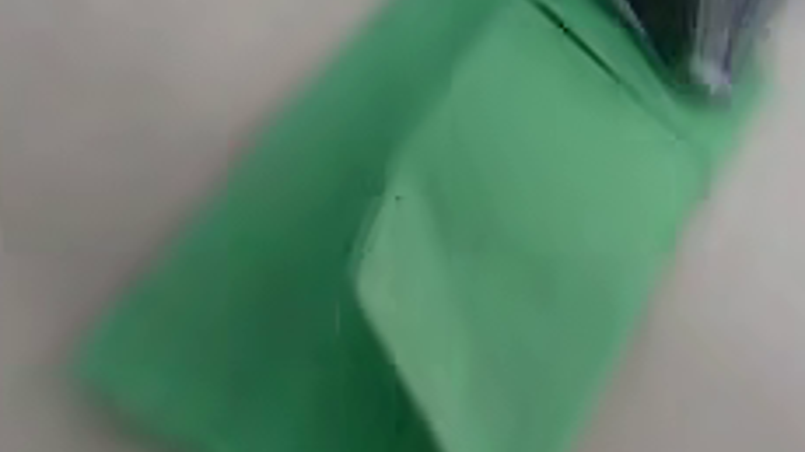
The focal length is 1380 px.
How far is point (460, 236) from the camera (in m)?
0.139
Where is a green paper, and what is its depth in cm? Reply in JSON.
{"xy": [386, 247], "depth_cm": 12.9}
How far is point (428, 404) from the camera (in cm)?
12.2
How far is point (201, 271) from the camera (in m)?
0.130
